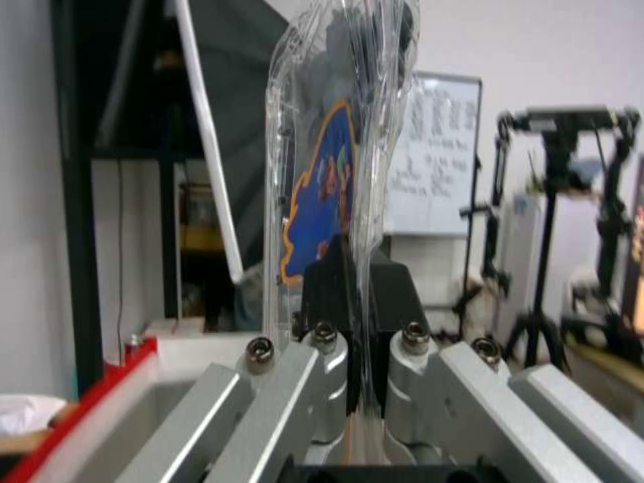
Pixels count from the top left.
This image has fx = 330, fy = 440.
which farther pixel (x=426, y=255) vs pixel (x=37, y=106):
pixel (x=426, y=255)
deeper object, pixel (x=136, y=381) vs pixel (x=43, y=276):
pixel (x=43, y=276)
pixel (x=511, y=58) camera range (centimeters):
233
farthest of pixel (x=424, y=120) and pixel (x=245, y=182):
pixel (x=424, y=120)
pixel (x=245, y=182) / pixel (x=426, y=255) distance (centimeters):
202
